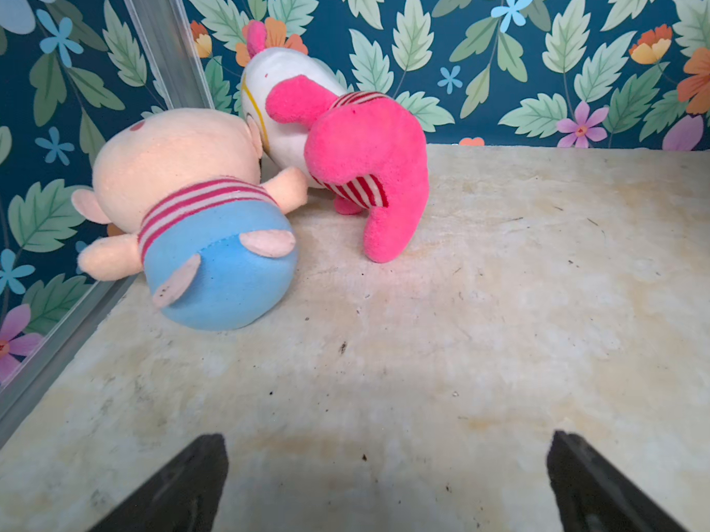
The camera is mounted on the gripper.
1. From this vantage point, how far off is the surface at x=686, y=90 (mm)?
It's 347 mm away.
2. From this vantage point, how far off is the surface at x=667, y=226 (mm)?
It's 273 mm away.
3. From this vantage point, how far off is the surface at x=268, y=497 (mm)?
It's 168 mm away.
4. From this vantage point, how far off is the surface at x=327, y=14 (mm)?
It's 379 mm away.
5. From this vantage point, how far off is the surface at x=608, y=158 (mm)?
It's 358 mm away.
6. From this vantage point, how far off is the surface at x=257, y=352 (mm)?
It's 225 mm away.
